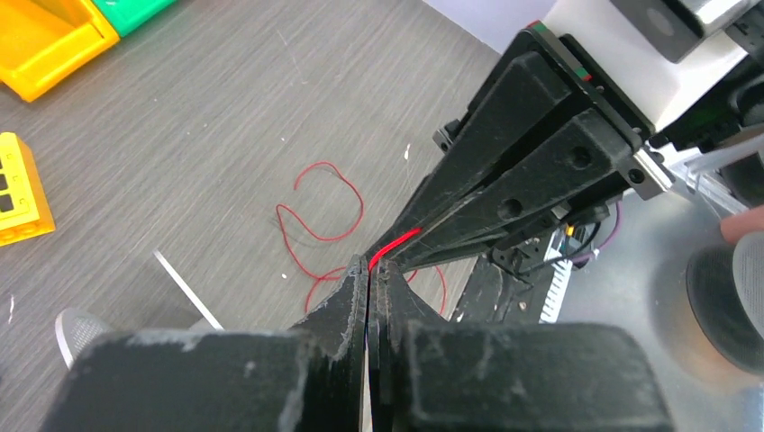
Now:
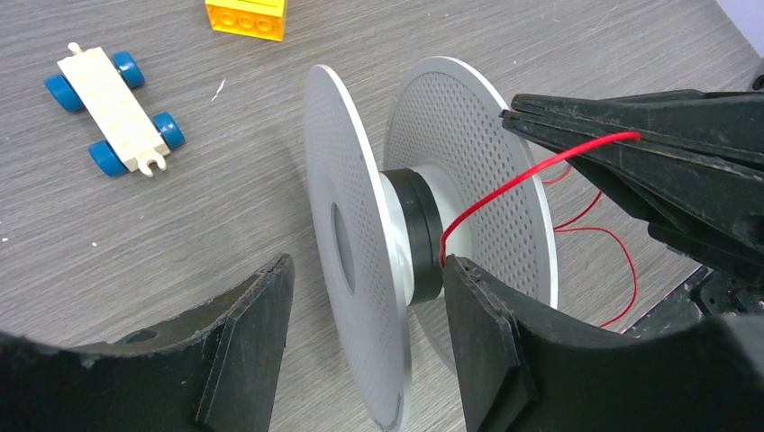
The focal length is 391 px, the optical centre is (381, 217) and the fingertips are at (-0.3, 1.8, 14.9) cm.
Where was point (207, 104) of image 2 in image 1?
[6, 329]
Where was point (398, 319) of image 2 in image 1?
out of view
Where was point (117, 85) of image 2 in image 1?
out of view
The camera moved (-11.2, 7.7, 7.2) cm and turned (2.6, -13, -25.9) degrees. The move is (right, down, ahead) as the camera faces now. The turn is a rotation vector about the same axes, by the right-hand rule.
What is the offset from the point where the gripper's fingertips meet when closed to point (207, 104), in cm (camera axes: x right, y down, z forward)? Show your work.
Match in image 1: (6, 329)
Lens distortion: small
Corrected for the turn = (6, 329) rotated by (-2.6, 13, 25.9) degrees = (133, 198)
Disparity in y = 198 - 104 = 94 px
Pixels from centre = 198 - 217 = -19 px
Depth = (focal length * move down - pixels from centre * move ahead) / disparity = (391 * 7.7 - (-19) * 7.2) / 94 = (3010.7 - (-136.8)) / 94 = 3147.5 / 94 = 33.5 cm
Right of the camera: about -15.1 cm
Down from the camera: about -9.7 cm
Offset = (right, down, depth) - fingertips = (-15.1, -9.7, 33.5) - (-0.3, 1.8, 14.9) = (-14.8, -11.5, 18.6) cm
Would closing now pinch that exact spot? no
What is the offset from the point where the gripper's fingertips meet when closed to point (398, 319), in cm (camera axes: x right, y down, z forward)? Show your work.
Match in image 1: out of view, so can't triangulate
Depth by eye: about 13.5 cm
Right of the camera = (x - centre x) * depth / focal length = (398 - 381) * 13.5 / 391 = 0.6 cm
Down from the camera = (y - centre y) * depth / focal length = (319 - 217) * 13.5 / 391 = 3.5 cm
Offset = (right, down, depth) - fingertips = (0.6, 3.5, 13.5) - (-0.3, 1.8, 14.9) = (0.9, 1.7, -1.4) cm
Would closing now pinch that exact spot? yes
